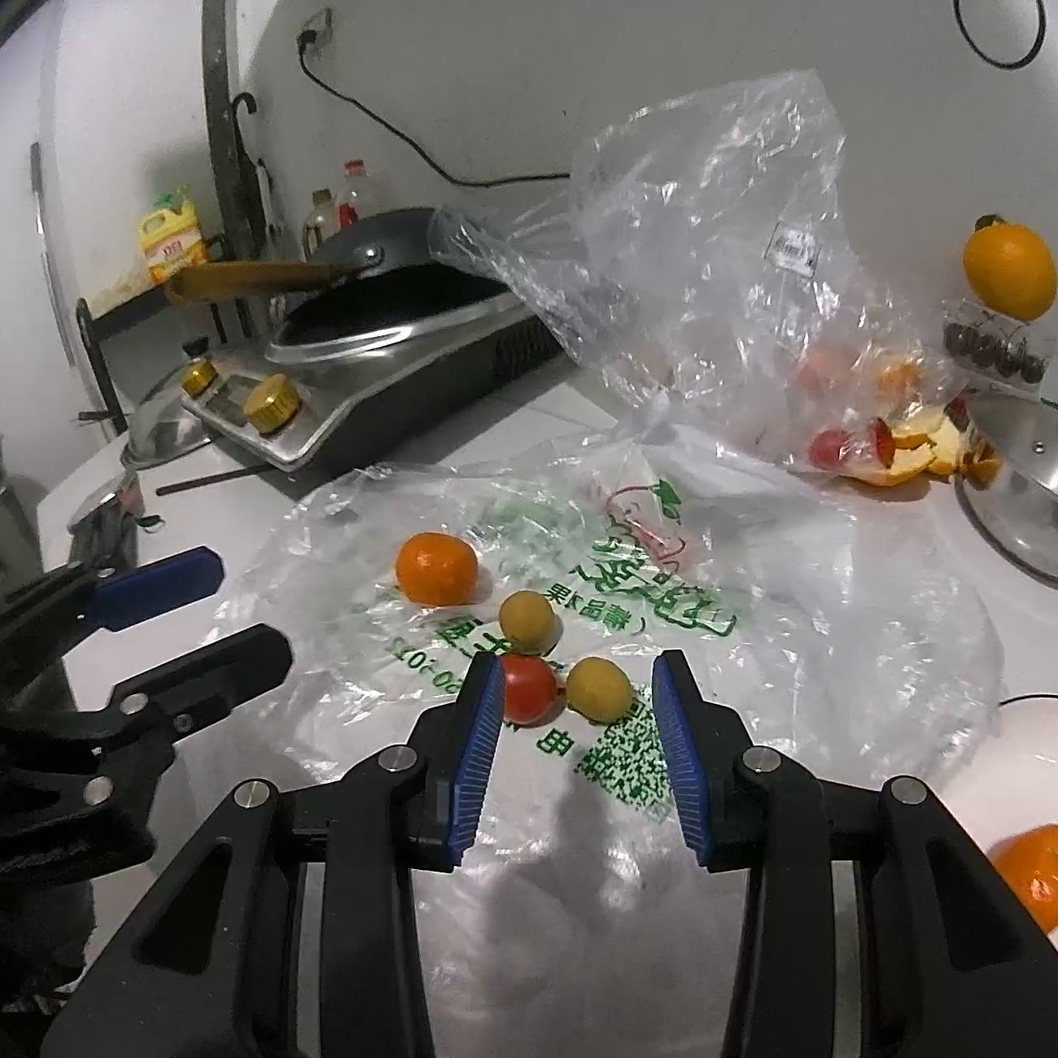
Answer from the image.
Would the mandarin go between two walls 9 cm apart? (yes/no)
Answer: Yes.
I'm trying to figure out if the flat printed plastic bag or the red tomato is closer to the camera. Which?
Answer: The red tomato.
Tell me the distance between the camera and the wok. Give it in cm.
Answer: 38.9 cm.
